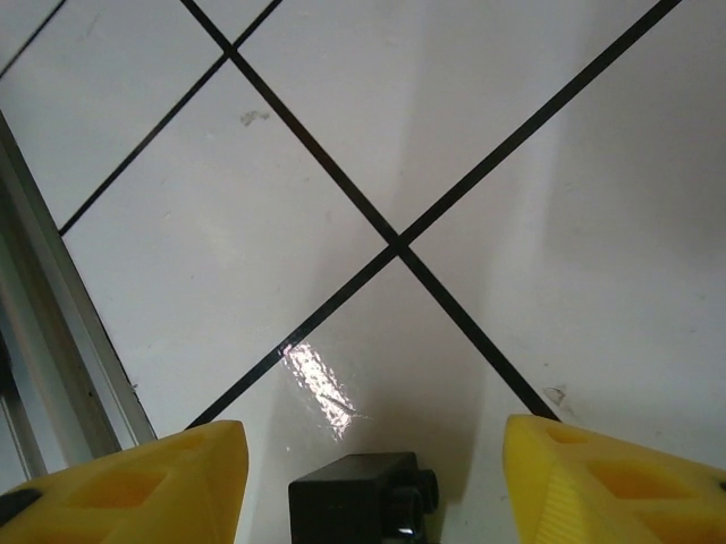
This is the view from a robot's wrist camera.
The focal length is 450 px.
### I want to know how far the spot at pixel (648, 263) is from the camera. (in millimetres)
102 mm.

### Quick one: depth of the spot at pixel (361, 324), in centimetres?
12.4 cm.

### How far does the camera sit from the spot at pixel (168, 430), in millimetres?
140 mm.

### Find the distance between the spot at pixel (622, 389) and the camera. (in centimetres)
9.9 cm.

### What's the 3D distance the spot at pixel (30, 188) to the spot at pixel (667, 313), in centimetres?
23.2 cm.

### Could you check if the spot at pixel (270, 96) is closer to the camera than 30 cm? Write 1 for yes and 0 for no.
1

